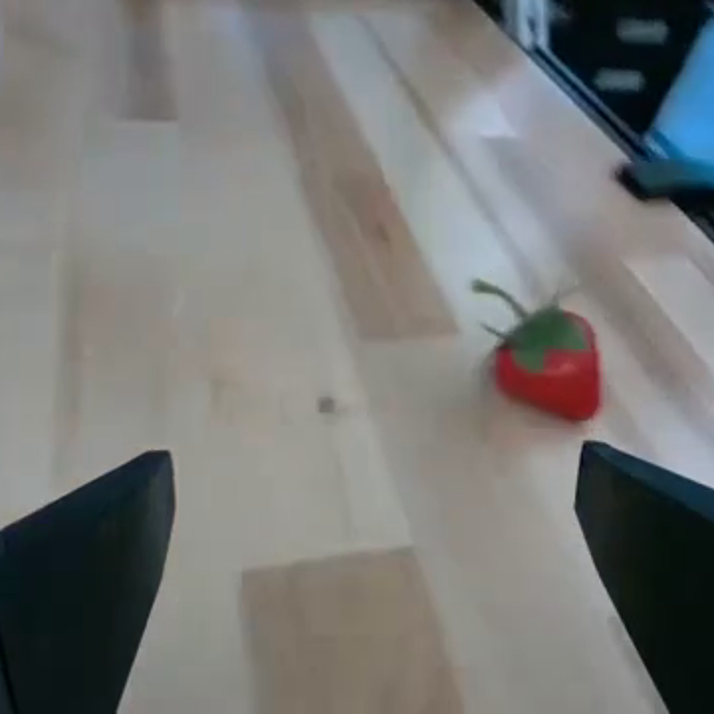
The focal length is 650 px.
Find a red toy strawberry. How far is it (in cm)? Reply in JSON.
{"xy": [546, 350], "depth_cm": 19.0}
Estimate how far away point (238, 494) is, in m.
0.173
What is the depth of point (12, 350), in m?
0.198
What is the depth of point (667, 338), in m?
0.240
